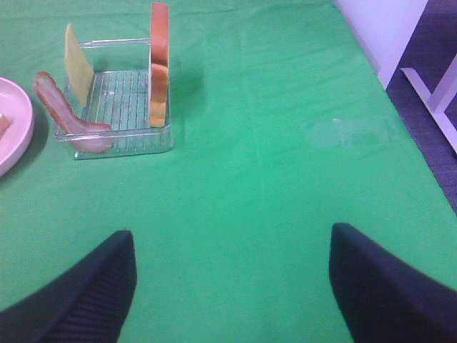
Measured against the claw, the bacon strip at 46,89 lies left.
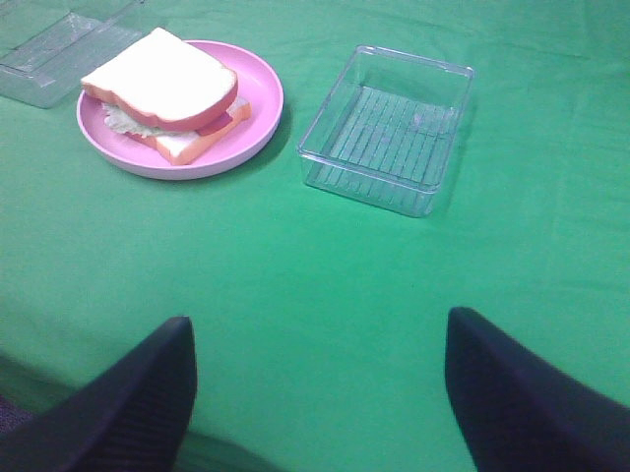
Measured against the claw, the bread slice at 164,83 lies left.
